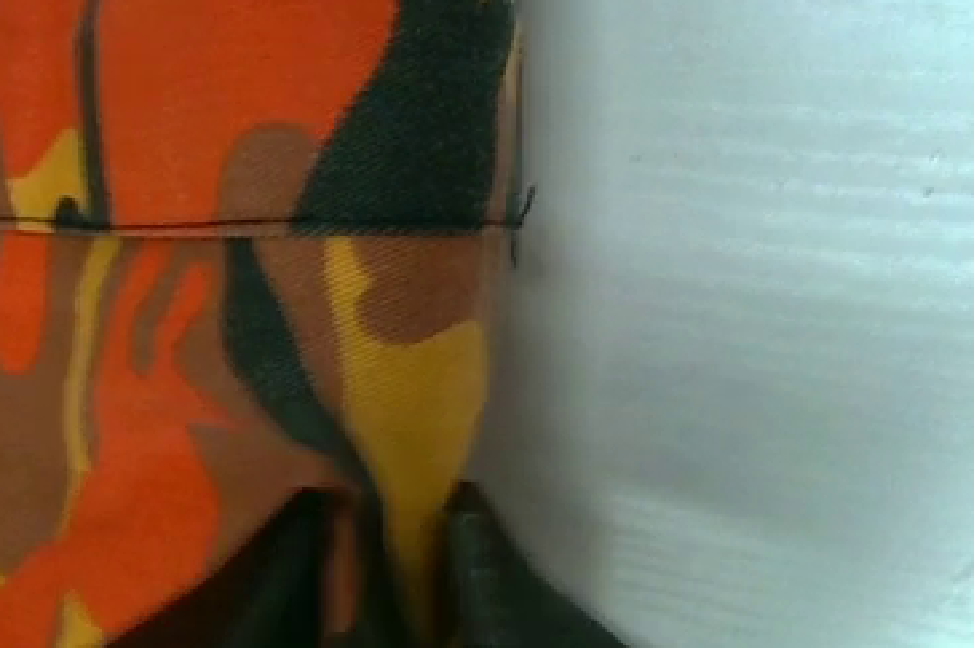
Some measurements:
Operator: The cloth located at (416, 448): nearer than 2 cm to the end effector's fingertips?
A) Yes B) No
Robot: A)
